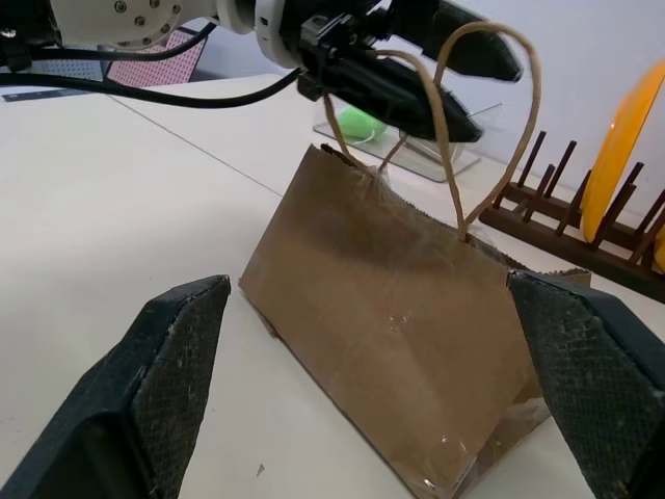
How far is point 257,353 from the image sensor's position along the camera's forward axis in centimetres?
26.2

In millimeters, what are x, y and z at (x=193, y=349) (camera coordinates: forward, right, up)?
(78, -26, -19)

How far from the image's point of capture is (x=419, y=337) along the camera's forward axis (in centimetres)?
21.0

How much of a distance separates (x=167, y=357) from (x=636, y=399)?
0.073m

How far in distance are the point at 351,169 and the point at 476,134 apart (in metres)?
0.092

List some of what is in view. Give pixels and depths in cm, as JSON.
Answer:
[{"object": "brown paper bag", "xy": [404, 343], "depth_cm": 21.5}]

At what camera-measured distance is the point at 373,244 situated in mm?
231

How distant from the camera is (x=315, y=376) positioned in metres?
0.252

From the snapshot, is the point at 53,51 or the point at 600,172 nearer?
the point at 53,51

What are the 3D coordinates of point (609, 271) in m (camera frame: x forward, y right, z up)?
(0.424, 0.296, -0.024)

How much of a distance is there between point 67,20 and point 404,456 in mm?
265

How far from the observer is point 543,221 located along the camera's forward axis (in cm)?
51.2

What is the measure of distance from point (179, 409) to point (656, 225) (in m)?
0.487

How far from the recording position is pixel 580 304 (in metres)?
0.075

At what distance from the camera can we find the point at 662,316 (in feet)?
1.266

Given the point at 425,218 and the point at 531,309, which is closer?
the point at 531,309

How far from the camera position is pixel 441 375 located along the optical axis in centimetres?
20.1

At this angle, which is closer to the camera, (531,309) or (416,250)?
(531,309)
